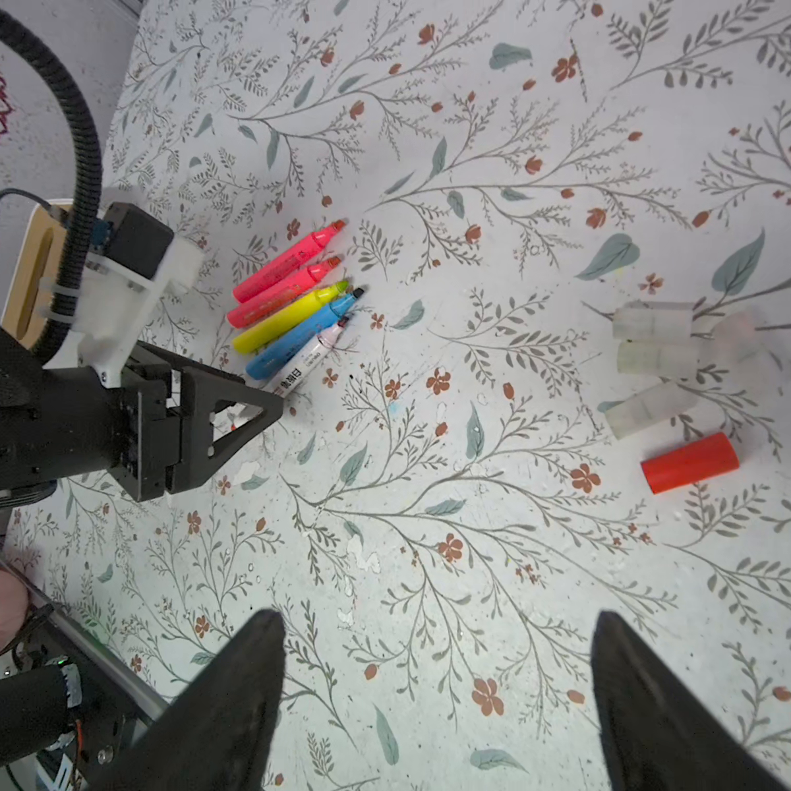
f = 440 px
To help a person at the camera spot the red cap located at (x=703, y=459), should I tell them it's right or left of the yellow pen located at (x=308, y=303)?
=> right
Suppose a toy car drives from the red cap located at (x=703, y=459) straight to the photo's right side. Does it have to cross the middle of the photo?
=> no
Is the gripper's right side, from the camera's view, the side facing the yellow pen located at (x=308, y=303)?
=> no
